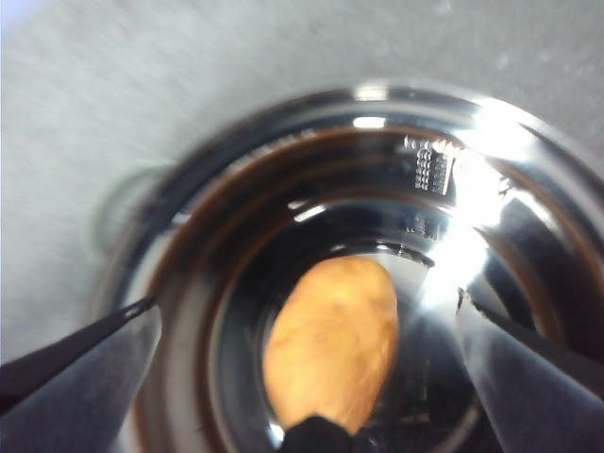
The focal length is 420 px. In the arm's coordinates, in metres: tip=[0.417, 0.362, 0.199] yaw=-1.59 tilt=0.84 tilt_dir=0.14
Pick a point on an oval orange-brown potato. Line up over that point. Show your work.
Oval orange-brown potato: pixel (332, 342)
Spot straight below the gripper: (333, 346)
Gap right in the image ≈ 0.000 m
Gap up in the image ≈ 0.002 m
Image right, in the arm's axes = (cos(yaw), sin(yaw)) = (cos(-1.59), sin(-1.59)) = (-0.019, -1.000)
Image up, in the arm's axes = (-sin(yaw), cos(yaw)) = (1.000, -0.019)
Move = gap right * image right + gap up * image up = 0.000 * (-0.019, -1.000) + 0.002 * (1.000, -0.019) = (0.002, 0.000) m
Target = tip + move = (0.417, 0.362) + (0.002, 0.000) = (0.419, 0.362) m
Distance to move = sqrt(0.002^2 + 0.000^2) = 0.002 m
Already lined up (within 0.02 m)? 0.002 < 0.02, so yes
